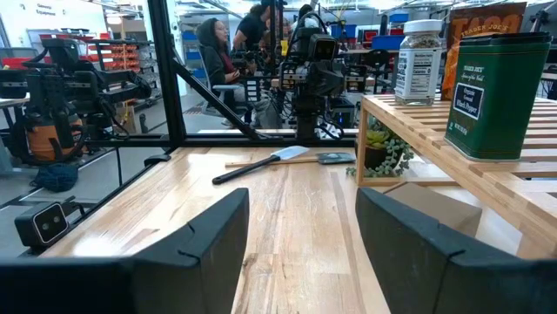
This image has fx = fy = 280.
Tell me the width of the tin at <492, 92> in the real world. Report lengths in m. 0.054
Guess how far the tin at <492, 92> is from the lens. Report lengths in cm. 18.0
